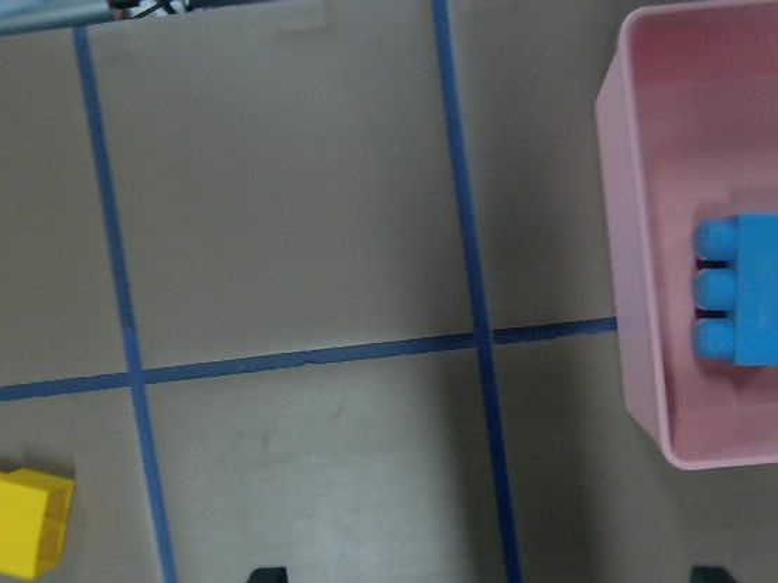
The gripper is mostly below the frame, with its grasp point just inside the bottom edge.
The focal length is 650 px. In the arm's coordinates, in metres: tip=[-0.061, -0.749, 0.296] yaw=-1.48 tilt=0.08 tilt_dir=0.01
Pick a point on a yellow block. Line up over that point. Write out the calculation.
Yellow block: pixel (30, 501)
Going straight down, the gripper lands at: (461, 407)
Gap right in the picture ≈ -0.296 m
Gap up in the picture ≈ -0.055 m
Picture right, in the arm's axes = (cos(yaw), sin(yaw)) = (cos(-1.48), sin(-1.48)) = (0.091, -0.996)
Picture up, in the arm's axes = (-sin(yaw), cos(yaw)) = (0.996, 0.091)
Move = gap right × picture right + gap up × picture up = -0.296 × (0.091, -0.996) + (-0.055) × (0.996, 0.091) = (-0.082, 0.290) m
New position = tip + move = (-0.061, -0.749) + (-0.082, 0.290) = (-0.143, -0.459) m
Distance to move = √((-0.082)² + 0.290²) = 0.301 m
Lined up before the move (within 0.02 m)? 0.301 ≥ 0.02, so no
